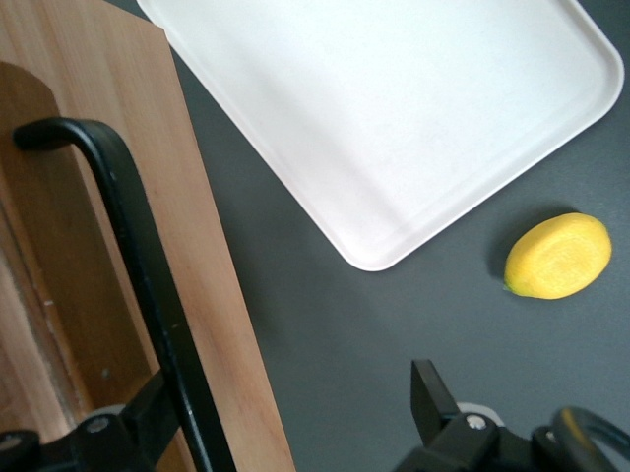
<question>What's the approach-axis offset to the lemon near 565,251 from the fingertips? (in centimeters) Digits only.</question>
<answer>14.2</answer>
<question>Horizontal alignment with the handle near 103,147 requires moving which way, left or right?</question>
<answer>left</answer>
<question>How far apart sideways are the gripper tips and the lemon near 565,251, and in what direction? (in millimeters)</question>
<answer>right 200</answer>
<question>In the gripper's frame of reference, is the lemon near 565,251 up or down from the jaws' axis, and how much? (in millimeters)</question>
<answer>up 24</answer>
